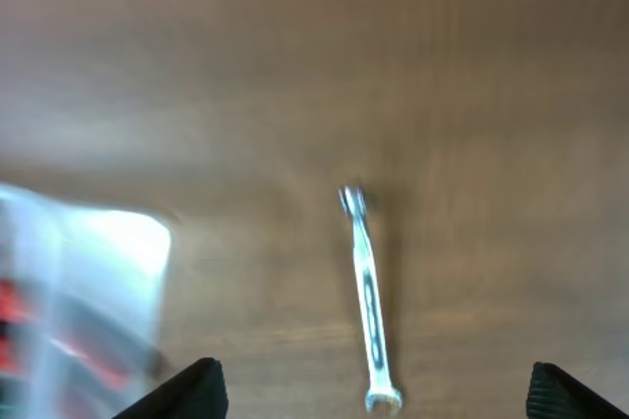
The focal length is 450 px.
Q: In gripper-forward terms, how far away is the silver wrench at <381, 392> from the tips? Round it.
A: The silver wrench at <381, 392> is 11 cm ahead.
Q: Give the two-axis move, ignoring depth, that centers the gripper on the silver wrench at <381, 392>. Round it.
A: About 0 cm to the right and 11 cm down.
